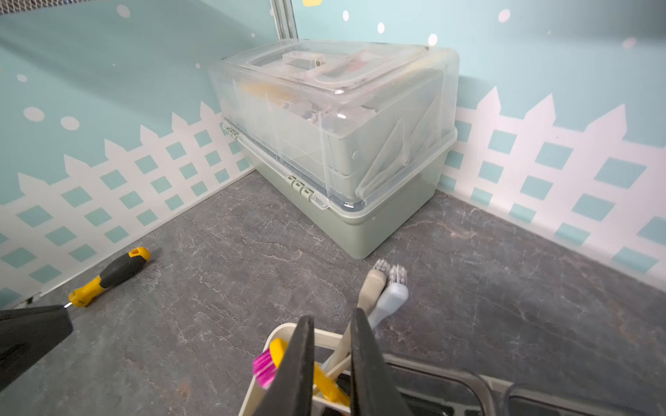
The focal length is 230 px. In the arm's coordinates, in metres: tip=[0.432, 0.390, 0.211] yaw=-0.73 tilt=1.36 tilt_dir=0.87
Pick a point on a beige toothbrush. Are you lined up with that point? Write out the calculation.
Beige toothbrush: pixel (372, 286)
Going straight down, the gripper lands: below the picture
Error right in the picture ~ 0.021 m
Error up in the picture ~ 0.027 m
Picture right, in the arm's axes = (cos(yaw), sin(yaw)) = (cos(-0.73), sin(-0.73)) = (0.745, -0.667)
Picture up, in the arm's axes = (-sin(yaw), cos(yaw)) = (0.667, 0.745)
Move = error right * picture right + error up * picture up = 0.021 * (0.745, -0.667) + 0.027 * (0.667, 0.745) = (0.034, 0.006) m
New position = tip + move = (0.432, 0.390) + (0.034, 0.006) = (0.466, 0.396) m
Length of the move = sqrt(0.034**2 + 0.006**2) = 0.035 m
Lined up (within 0.02 m)? 0.035 >= 0.02, so no
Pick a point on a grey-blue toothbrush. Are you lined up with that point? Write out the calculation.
Grey-blue toothbrush: pixel (393, 296)
Going straight down, the gripper lands: below the picture
Error right in the picture ~ 0.031 m
Error up in the picture ~ 0.022 m
Picture right, in the arm's axes = (cos(yaw), sin(yaw)) = (cos(-0.73), sin(-0.73)) = (0.745, -0.667)
Picture up, in the arm's axes = (-sin(yaw), cos(yaw)) = (0.667, 0.745)
Move = error right * picture right + error up * picture up = 0.031 * (0.745, -0.667) + 0.022 * (0.667, 0.745) = (0.038, -0.004) m
New position = tip + move = (0.432, 0.390) + (0.038, -0.004) = (0.470, 0.386) m
Length of the move = sqrt(0.038**2 + (-0.004)**2) = 0.038 m
Lined up (within 0.02 m)? 0.038 >= 0.02, so no
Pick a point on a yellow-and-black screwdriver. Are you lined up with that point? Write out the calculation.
Yellow-and-black screwdriver: pixel (108, 275)
Going straight down, the gripper lands: below the picture
Error right in the picture ~ -0.364 m
Error up in the picture ~ 0.167 m
Picture right, in the arm's axes = (cos(yaw), sin(yaw)) = (cos(-0.73), sin(-0.73)) = (0.745, -0.667)
Picture up, in the arm's axes = (-sin(yaw), cos(yaw)) = (0.667, 0.745)
Move = error right * picture right + error up * picture up = -0.364 * (0.745, -0.667) + 0.167 * (0.667, 0.745) = (-0.160, 0.367) m
New position = tip + move = (0.432, 0.390) + (-0.160, 0.367) = (0.272, 0.757) m
Length of the move = sqrt((-0.160)**2 + 0.367**2) = 0.400 m
Lined up (within 0.02 m)? 0.400 >= 0.02, so no
